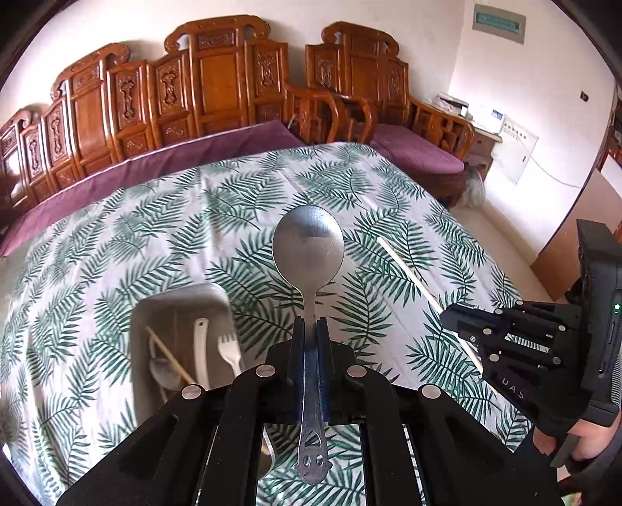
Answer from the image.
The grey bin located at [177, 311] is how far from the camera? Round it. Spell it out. Twenty-six centimetres
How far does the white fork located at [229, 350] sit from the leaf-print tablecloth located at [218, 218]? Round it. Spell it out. Twenty-five centimetres
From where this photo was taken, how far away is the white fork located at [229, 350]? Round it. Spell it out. Twenty-three centimetres
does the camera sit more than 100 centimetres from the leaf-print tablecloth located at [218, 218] Nope
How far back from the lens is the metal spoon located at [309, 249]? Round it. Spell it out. Fourteen centimetres
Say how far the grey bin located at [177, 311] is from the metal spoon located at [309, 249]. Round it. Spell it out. Twenty-one centimetres
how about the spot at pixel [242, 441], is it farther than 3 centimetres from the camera Yep
